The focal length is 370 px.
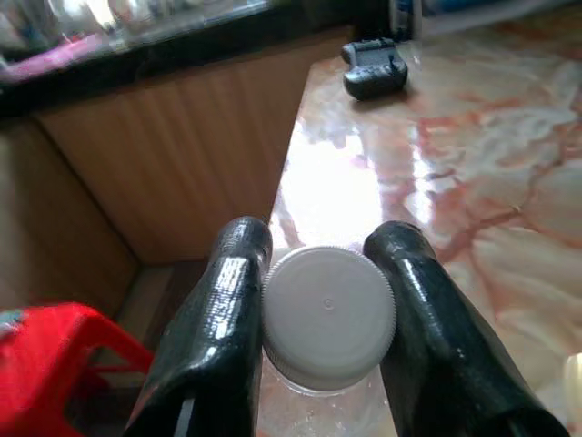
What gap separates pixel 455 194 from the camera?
1.059 ft

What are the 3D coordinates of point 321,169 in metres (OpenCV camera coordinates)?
(0.030, -0.053, 0.409)

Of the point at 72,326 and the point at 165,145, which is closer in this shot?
the point at 72,326

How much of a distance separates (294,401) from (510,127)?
0.349m

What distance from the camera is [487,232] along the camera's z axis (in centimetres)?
28.0

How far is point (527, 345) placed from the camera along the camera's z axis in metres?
0.205

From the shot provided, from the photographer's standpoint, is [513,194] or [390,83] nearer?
[513,194]

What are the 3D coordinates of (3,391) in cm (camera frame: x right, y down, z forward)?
(-49.4, 29.5, 62.5)

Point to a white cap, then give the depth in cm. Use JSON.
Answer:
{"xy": [329, 314], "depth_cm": 7.5}

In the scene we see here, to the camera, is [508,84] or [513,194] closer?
[513,194]

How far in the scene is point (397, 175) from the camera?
0.366 metres

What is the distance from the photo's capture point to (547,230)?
0.267m

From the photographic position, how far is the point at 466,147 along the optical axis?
0.377m

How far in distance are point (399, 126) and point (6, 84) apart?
3.694 feet

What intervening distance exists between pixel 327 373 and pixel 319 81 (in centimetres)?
63.8

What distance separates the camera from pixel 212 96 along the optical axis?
0.998m

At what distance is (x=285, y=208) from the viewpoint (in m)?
0.365

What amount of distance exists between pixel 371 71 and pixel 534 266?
36.5 centimetres
